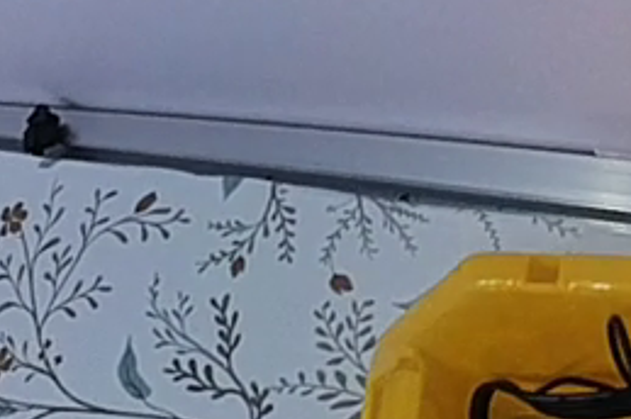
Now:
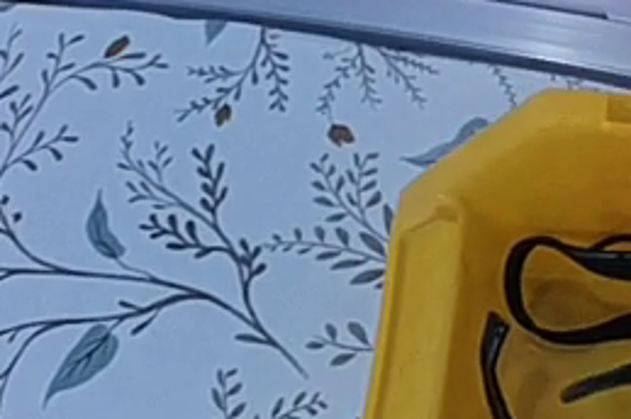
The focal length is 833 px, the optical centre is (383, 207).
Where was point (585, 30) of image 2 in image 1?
[571, 168]
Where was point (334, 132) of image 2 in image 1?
[335, 281]
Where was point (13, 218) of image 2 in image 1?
[54, 360]
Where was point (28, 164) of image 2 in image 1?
[67, 311]
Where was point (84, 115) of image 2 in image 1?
[116, 266]
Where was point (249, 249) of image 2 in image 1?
[259, 391]
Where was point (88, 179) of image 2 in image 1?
[120, 325]
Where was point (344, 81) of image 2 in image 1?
[345, 232]
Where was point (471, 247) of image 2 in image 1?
[434, 393]
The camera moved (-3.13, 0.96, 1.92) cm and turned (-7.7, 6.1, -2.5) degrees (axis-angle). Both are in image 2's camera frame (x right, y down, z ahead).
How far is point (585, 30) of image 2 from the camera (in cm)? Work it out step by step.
In image 1: (571, 168)
Lens distortion: too large to triangulate
Depth ~ 27.6 cm
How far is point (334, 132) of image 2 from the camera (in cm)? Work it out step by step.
In image 1: (335, 281)
Lens distortion: small
Without the rotation = (335, 281) rotated by (7.7, -6.1, 2.5) degrees = (245, 165)
Shift in x = 245 - 334 = -89 px
Pixels from centre = 245 - 383 = -138 px
Depth = (focal length * move right - pixels from centre * move ahead) / shift = (833 * (-3.13) - (-138) * 1.92) / (-89) = (-2607.29 - (-264.96)) / (-89) = -2342.33 / (-89) = 26.3 cm
